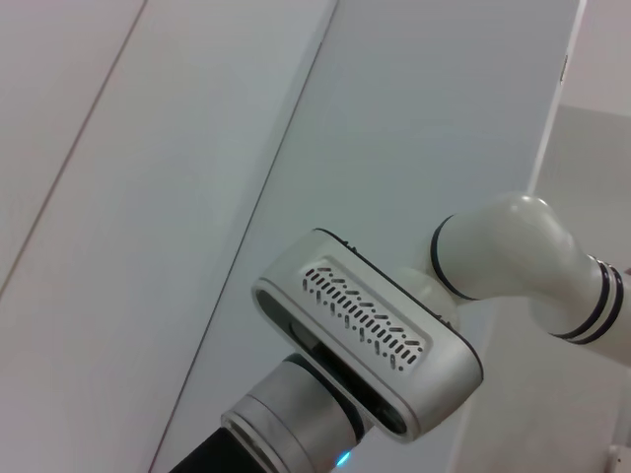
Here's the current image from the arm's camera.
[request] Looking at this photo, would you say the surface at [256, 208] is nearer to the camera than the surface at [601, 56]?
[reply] yes
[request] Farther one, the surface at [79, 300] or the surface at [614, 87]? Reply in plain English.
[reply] Of the surface at [79, 300] and the surface at [614, 87], the more distant from the viewpoint is the surface at [614, 87].
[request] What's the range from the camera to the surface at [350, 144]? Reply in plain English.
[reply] From where the picture was taken, the surface at [350, 144] is about 91.9 cm away.
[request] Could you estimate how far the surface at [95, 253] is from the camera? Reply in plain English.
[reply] The range from the camera to the surface at [95, 253] is 64.1 cm.
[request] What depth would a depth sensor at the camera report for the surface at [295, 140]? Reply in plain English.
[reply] Judging by eye, the surface at [295, 140] is 94.8 cm from the camera.
